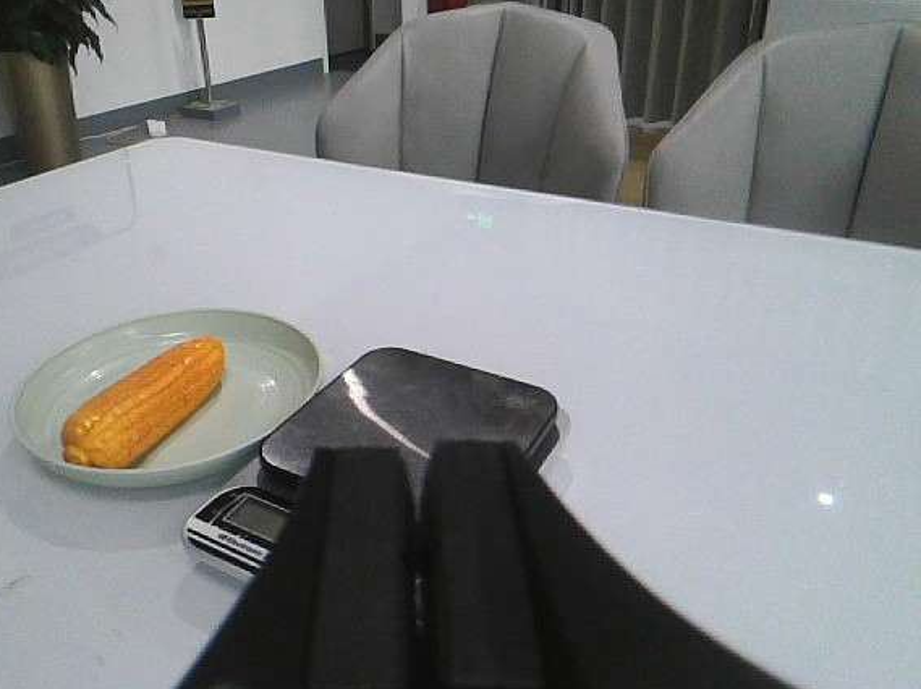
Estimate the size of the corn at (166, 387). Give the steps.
Actual size ≈ 12.6 cm
Edges: (73, 462), (221, 343)
Apparent size = sqrt((221 - 73)^2 + (462 - 343)^2) = 190 px
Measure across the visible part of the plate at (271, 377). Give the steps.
Actual size ≈ 19.0 cm
Edges: (15, 428), (319, 369)
Apparent size = sqrt((319 - 15)^2 + (428 - 369)^2) = 310 px
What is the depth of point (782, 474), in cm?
47.0
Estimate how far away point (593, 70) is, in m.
1.119
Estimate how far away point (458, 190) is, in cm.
95.2
